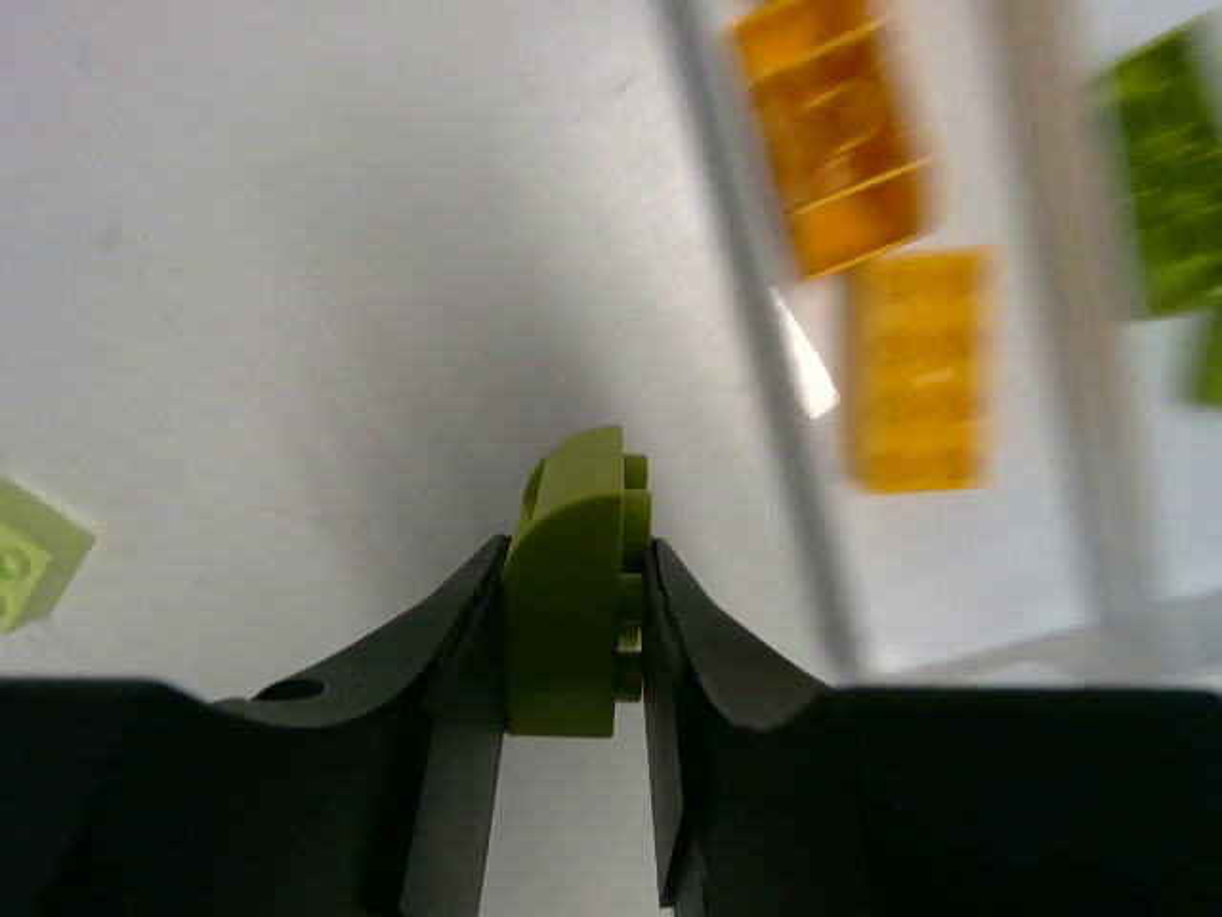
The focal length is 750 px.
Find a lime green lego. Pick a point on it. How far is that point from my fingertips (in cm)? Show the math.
Where the fingertips would meet: pixel (579, 553), depth ≈ 14.9 cm
Lime green lego: pixel (569, 577), depth ≈ 12.5 cm
Forward = object depth − fingertip depth = 12.5 − 14.9 = -2.4 cm
Right of the fingertips ≈ -0.1 cm
Down from the fingertips ≈ 0.1 cm
Distance = √(forward² + right² + down²) = √((-2.4)² + (-0.1)² + 0.1²) = 2.4 cm
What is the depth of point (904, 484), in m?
0.205
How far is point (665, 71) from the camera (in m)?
0.202
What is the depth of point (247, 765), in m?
0.044
